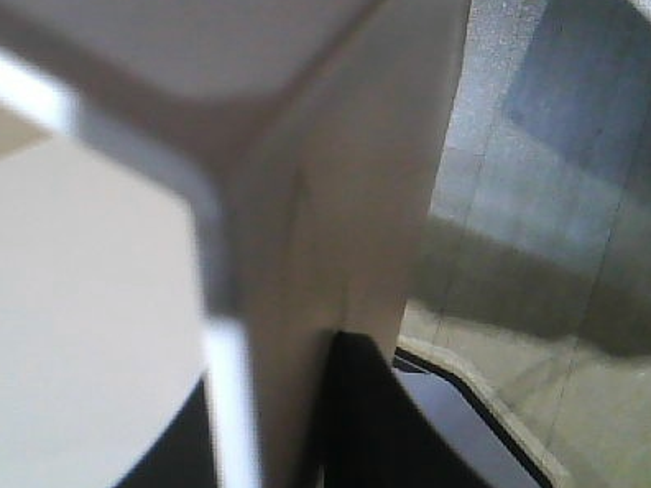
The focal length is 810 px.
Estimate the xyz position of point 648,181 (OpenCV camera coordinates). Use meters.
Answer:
(0.265, -0.052, 0.685)

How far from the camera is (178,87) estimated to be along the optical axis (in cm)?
7.0

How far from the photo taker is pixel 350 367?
0.106m

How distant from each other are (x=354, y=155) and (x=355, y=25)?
0.022 metres

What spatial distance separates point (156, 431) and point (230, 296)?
261mm

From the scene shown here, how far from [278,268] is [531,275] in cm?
68.1

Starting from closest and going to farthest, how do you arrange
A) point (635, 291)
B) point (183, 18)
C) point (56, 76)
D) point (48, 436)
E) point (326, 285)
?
point (56, 76), point (183, 18), point (326, 285), point (48, 436), point (635, 291)

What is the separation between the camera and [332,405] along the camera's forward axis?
107 mm

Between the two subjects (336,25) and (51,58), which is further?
(336,25)

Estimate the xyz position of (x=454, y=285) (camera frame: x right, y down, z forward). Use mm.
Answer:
(119, 38, 764)

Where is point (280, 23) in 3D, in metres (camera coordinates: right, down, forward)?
(-0.005, -0.024, 0.089)

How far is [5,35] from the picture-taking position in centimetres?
6.5

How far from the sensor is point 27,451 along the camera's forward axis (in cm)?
27.5

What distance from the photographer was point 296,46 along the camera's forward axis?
0.085 m

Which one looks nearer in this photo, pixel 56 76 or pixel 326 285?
pixel 56 76

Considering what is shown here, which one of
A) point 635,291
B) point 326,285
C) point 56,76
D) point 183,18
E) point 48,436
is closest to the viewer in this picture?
point 56,76

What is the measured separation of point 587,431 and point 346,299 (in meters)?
0.691

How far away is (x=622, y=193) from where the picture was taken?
0.693 m

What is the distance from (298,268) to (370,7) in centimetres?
3.4

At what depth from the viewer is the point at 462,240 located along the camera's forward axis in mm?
753

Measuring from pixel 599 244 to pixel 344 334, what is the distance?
63.3 cm

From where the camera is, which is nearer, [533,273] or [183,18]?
[183,18]

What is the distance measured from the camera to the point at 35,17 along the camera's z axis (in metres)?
0.069
